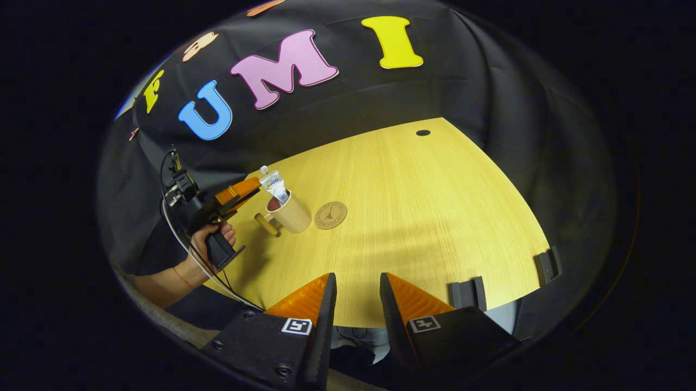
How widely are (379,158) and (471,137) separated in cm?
46.3

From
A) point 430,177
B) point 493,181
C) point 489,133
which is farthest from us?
point 489,133

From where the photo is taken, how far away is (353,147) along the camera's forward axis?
2.070 feet

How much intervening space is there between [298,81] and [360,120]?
1.023ft

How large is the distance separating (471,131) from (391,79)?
15.95 inches

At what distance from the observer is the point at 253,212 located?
0.59m

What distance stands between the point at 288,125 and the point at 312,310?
0.75m

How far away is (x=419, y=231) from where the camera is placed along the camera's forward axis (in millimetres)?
294

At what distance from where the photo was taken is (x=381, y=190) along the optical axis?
41.6 cm

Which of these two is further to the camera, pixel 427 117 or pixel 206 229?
pixel 427 117

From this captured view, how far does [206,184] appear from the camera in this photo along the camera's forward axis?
0.77 m

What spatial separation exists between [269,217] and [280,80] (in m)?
0.56

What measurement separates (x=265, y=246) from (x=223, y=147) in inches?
25.67

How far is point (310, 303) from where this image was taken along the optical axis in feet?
0.31

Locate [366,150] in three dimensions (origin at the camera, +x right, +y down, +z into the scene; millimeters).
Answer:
(62, -199, 583)

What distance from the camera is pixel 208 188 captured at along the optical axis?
0.79 m

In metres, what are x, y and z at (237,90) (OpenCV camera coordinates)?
(-0.452, -0.503, 0.456)

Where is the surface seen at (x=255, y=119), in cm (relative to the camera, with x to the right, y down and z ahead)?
(-40.3, -39.9, 59.8)

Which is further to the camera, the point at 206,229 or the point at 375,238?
the point at 375,238

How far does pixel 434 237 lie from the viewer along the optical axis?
0.881 feet

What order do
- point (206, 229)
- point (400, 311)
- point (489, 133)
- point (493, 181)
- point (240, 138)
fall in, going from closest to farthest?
point (400, 311), point (206, 229), point (493, 181), point (489, 133), point (240, 138)

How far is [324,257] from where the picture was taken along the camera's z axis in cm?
33.4
